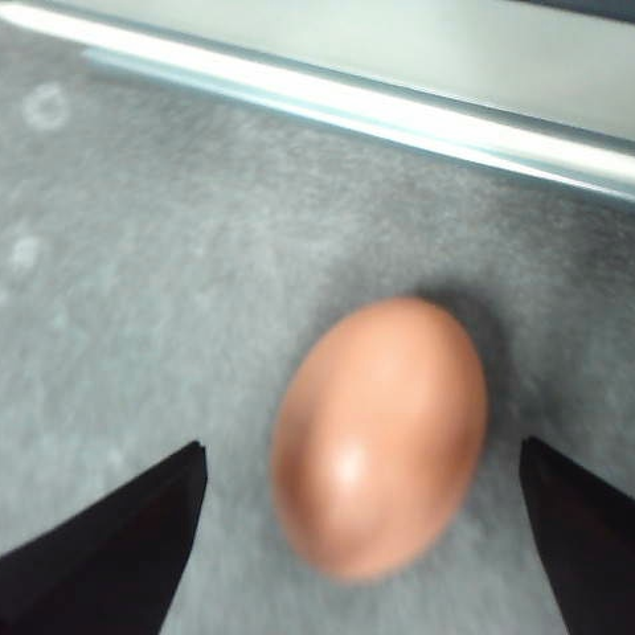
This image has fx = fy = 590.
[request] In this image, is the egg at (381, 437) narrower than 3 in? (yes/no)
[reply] yes
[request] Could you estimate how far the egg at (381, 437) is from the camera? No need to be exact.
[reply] approx. 0.12 m
